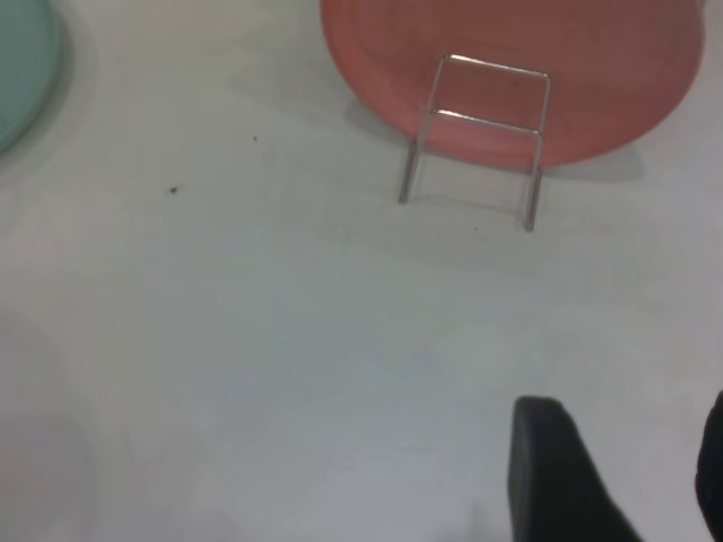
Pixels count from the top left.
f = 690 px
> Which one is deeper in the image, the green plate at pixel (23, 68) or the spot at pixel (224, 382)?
green plate at pixel (23, 68)
